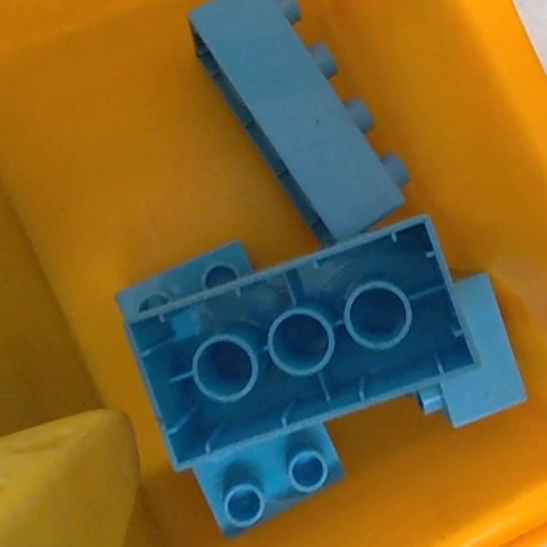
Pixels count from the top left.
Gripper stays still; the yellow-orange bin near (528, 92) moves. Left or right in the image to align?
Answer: Left
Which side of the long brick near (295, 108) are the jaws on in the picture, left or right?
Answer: Right
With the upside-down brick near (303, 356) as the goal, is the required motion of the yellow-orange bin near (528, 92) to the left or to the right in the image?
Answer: Left
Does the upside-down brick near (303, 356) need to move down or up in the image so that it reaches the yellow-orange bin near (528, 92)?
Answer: Up
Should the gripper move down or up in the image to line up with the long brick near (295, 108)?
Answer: Up
